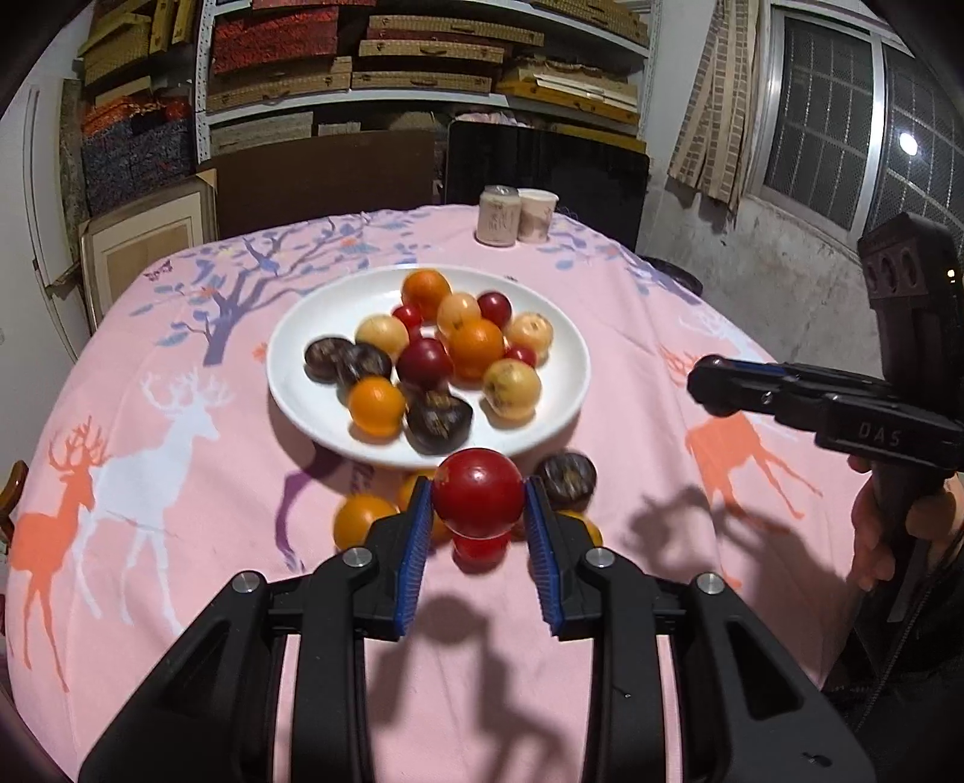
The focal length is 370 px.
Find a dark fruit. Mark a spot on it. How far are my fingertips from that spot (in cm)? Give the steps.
Where the fingertips would meet: pixel (476, 493), depth: about 13.1 cm
Dark fruit: pixel (570, 476), depth: about 21.6 cm
Ahead = object depth - fingertip depth = 21.6 - 13.1 = 8.5 cm
Right of the fingertips: about 5.7 cm
Down from the fingertips: about 1.3 cm
Straight-line distance = sqrt(ahead^2 + right^2 + down^2) = sqrt(8.5^2 + 5.7^2 + 1.3^2) = 10.3 cm
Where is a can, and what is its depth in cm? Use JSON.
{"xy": [497, 215], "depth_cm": 51.5}
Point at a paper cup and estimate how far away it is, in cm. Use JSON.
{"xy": [537, 215], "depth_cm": 54.4}
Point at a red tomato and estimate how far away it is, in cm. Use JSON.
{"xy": [478, 492], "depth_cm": 10.7}
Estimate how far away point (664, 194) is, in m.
1.457
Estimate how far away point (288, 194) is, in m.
1.057
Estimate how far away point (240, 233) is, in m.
1.043
